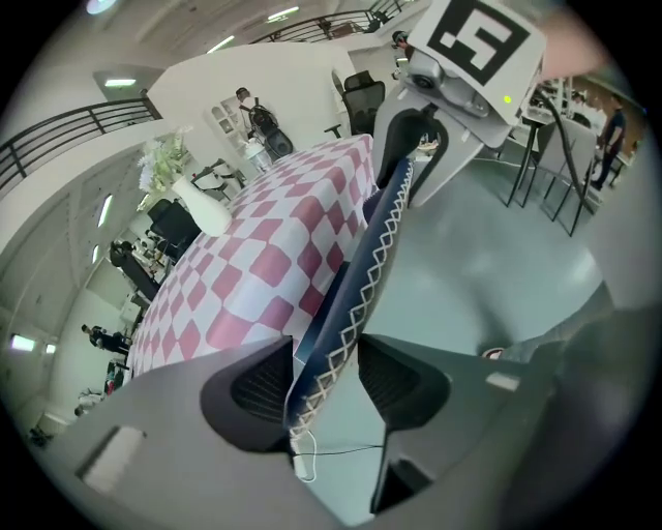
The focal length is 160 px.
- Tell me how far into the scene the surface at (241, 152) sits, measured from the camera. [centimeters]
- 229.5cm
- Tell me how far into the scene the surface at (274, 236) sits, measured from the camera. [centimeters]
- 29.0cm
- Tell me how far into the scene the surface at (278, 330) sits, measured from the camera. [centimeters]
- 31.1cm
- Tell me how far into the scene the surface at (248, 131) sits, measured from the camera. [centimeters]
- 178.5cm
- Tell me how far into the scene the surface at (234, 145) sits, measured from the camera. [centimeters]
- 213.1cm
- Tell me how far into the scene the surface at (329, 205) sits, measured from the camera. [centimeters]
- 36.9cm
